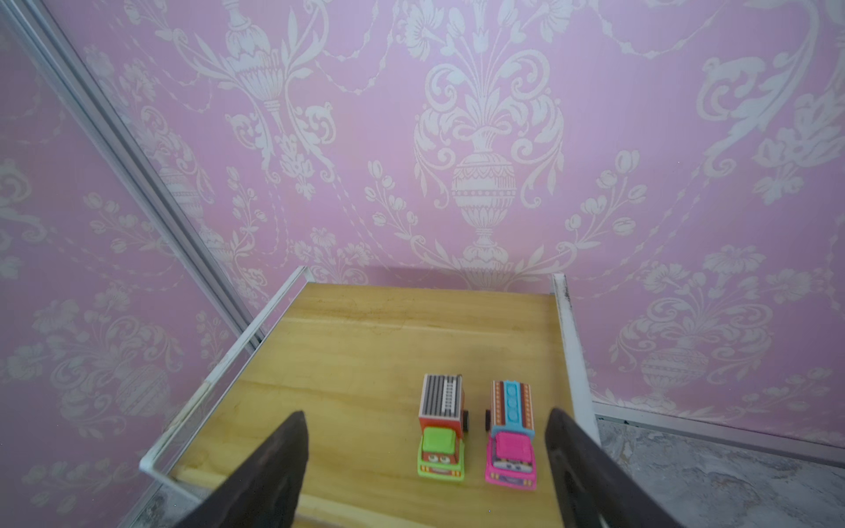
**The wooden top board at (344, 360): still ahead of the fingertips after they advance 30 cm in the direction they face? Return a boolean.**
false

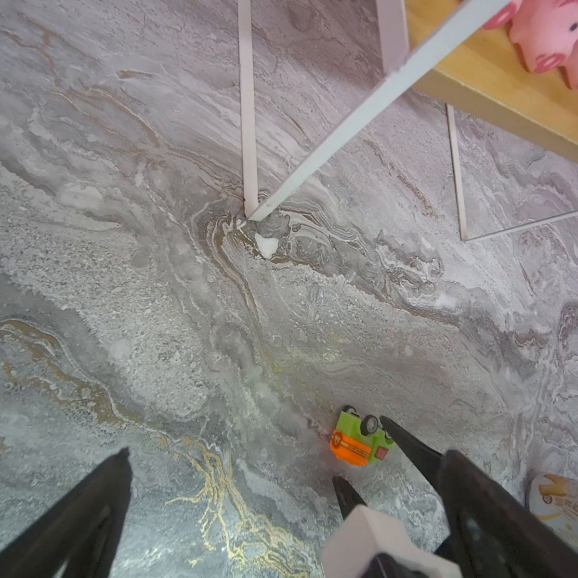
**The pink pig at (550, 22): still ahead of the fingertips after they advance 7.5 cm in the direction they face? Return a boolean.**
true

